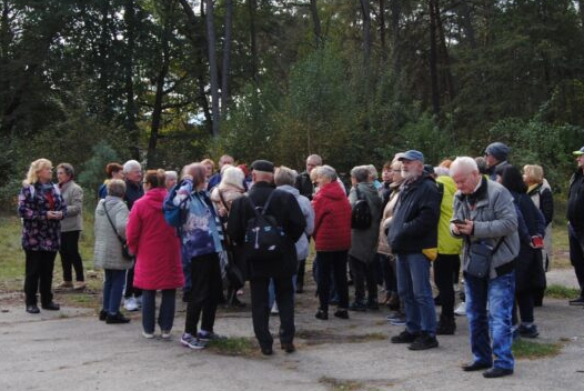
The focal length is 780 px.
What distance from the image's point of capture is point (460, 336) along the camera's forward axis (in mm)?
7995

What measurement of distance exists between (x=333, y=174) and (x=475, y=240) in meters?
3.13

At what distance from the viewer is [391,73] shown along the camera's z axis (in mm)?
23753

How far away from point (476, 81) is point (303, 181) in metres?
25.1

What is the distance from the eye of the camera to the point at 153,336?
8.23 meters

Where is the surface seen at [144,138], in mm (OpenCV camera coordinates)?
(-7319, -2861, 39318)

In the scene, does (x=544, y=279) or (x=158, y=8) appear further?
(x=158, y=8)

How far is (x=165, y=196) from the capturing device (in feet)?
26.8

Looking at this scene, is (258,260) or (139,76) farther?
(139,76)

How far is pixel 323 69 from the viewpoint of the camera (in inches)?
835

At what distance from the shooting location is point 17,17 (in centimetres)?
3766

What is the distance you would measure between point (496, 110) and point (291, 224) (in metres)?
28.3

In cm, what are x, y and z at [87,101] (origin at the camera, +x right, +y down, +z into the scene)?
(-741, -341, 2868)

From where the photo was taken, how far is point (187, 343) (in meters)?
7.61

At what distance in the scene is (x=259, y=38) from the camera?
136 feet

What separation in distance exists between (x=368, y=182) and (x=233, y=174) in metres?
1.74

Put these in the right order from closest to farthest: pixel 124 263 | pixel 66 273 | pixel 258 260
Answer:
pixel 258 260 → pixel 124 263 → pixel 66 273

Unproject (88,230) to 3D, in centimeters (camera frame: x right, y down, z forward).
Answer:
(-480, 82, 1869)

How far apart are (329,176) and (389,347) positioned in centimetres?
246

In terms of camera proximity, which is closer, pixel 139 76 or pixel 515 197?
pixel 515 197

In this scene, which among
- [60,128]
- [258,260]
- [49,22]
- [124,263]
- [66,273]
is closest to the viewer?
[258,260]

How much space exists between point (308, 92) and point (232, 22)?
17161mm

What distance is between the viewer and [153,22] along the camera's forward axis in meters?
39.6
